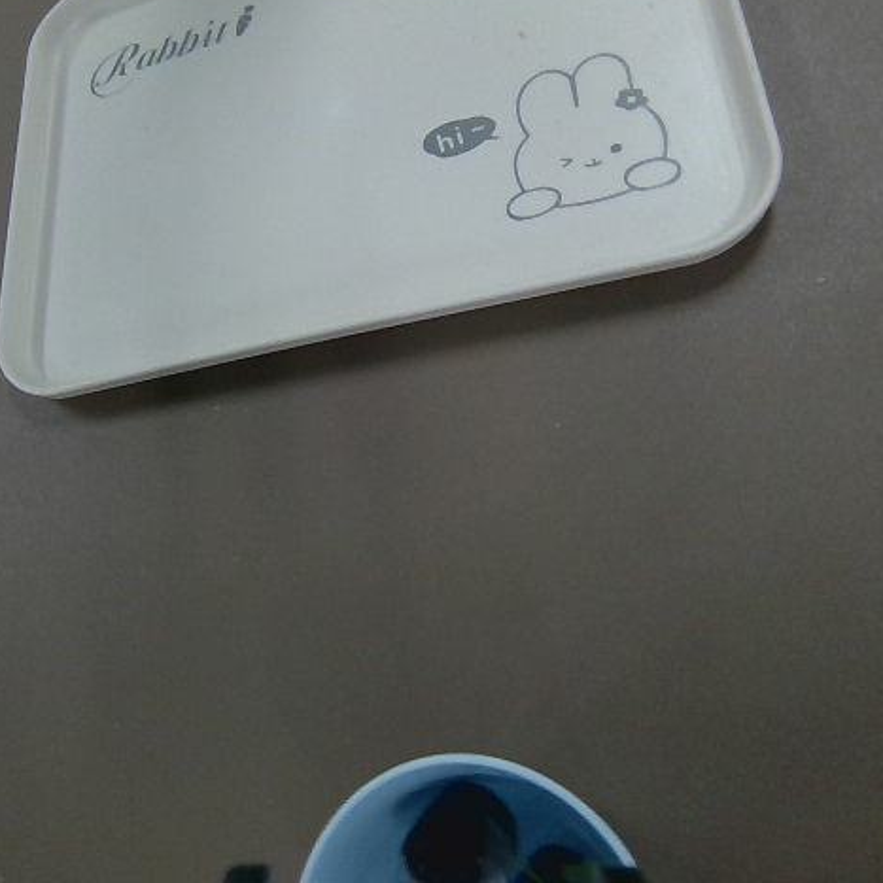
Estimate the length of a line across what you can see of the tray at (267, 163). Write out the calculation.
Physical span ≈ 31.0 cm
Edge pixels: (12, 202), (750, 45)
Span in the image = sqrt((750 - 12)^2 + (202 - 45)^2) = 755 px
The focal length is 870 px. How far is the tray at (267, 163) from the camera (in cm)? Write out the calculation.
Depth = focal length * physical span / span in the image = 870 * 31.0 / 755 = 35.7 cm
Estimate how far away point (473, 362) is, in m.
0.30
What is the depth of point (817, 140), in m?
0.29
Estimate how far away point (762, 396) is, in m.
0.27
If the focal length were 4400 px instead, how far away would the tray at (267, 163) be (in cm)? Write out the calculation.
Depth = focal length * physical span / span in the image = 4400 * 31.0 / 755 = 180.7 cm
